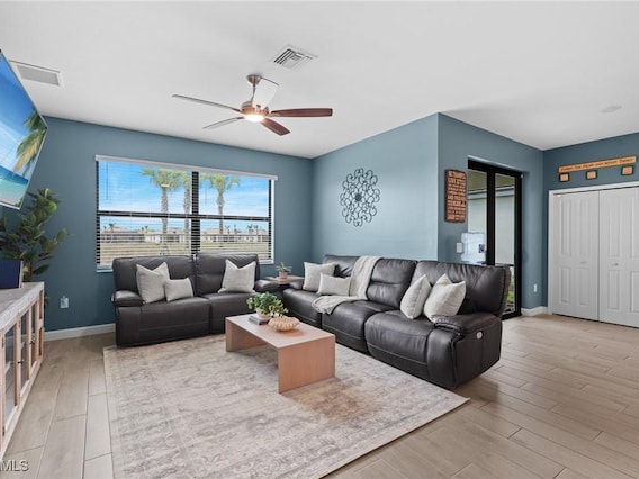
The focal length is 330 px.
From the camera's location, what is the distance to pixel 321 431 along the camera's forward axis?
7.11ft

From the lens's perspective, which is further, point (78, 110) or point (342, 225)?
point (342, 225)

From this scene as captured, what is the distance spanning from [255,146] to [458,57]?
3.44 m

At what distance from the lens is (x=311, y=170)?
633 cm

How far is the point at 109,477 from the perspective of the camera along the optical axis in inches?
68.5

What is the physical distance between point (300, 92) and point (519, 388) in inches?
132

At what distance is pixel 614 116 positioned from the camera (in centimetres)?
417

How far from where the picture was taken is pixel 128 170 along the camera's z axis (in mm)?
4609

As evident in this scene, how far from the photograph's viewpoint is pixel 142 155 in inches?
182

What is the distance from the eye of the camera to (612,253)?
16.7 ft

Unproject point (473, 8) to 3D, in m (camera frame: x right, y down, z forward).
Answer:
(0.97, -1.47, 2.16)

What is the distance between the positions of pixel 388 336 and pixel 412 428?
3.36 ft

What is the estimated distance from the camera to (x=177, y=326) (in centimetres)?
387

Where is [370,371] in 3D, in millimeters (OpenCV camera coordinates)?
(469, 1224, 3112)

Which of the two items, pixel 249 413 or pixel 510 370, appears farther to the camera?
pixel 510 370

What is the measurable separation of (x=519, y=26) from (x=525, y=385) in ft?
9.27

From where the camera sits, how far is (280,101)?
3.61 metres

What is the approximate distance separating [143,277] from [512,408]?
3.93 metres

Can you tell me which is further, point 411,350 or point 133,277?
point 133,277

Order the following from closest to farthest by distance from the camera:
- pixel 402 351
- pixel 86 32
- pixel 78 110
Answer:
pixel 86 32 → pixel 402 351 → pixel 78 110

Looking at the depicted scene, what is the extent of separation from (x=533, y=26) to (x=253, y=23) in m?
1.94

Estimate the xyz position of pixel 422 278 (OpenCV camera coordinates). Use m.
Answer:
(1.04, 0.40, 3.44)

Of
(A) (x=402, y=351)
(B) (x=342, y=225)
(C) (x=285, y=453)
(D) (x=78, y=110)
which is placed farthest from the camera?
(B) (x=342, y=225)
